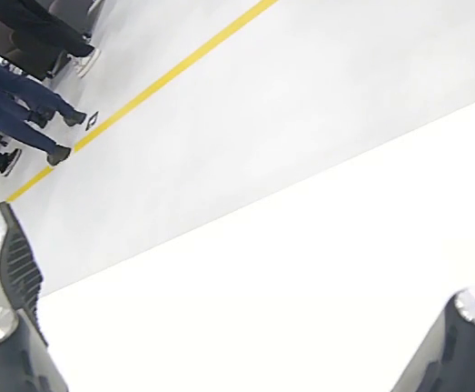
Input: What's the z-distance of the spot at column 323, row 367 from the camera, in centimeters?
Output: 33.2 cm
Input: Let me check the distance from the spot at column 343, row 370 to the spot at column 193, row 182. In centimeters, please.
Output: 144.8 cm
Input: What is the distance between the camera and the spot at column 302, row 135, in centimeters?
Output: 140.2 cm
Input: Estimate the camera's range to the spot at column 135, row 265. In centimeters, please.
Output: 58.4 cm
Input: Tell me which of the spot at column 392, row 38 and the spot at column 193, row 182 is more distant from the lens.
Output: The spot at column 193, row 182
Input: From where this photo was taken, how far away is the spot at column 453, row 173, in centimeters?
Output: 31.4 cm
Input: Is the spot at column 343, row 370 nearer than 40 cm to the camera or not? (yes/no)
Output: Yes
